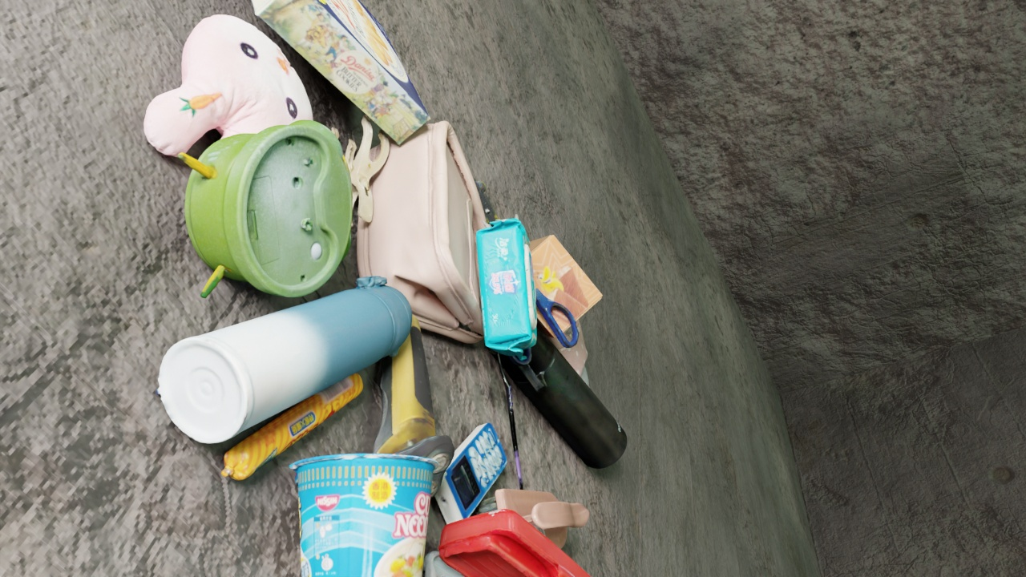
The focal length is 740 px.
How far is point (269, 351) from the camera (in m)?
0.485
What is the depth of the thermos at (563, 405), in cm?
88.4
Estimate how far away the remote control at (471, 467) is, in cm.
68.9
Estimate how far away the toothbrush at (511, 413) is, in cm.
79.0
